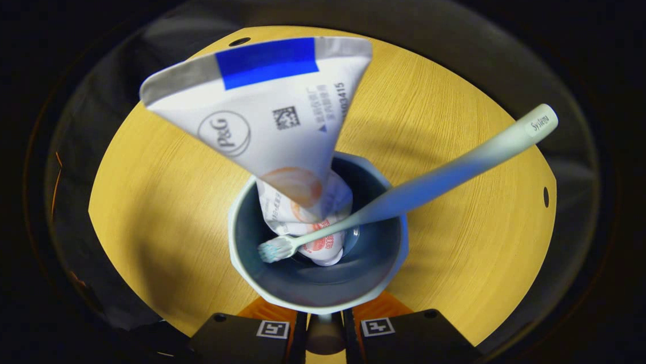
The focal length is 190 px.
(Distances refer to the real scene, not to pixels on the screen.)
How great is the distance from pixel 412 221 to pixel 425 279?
0.267 ft

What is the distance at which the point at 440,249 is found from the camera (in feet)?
0.546

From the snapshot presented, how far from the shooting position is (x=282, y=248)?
8.4 centimetres

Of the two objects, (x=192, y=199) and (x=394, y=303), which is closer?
(x=394, y=303)

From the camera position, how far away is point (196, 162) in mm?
199

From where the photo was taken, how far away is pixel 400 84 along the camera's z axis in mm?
230

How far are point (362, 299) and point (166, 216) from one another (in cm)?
26.3

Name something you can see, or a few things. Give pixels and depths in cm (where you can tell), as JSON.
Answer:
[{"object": "white toothpaste tube", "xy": [268, 115], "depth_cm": 3.9}, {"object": "pale toothbrush", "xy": [442, 179]}, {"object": "pale blue-grey cup", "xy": [276, 281]}]

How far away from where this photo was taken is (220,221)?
0.180 m

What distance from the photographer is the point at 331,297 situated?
0.234 feet

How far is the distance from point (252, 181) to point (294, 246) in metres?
0.040

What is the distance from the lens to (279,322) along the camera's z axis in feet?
0.195

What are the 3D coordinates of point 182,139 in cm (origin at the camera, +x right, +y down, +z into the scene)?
(-21.2, -7.9, 21.0)

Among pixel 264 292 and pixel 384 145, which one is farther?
pixel 384 145

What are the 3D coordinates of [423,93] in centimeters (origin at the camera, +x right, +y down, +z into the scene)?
(15.8, -16.4, 22.7)

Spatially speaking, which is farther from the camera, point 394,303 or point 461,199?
point 461,199

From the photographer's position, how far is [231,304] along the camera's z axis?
0.152 metres

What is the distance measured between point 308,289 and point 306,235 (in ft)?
0.117
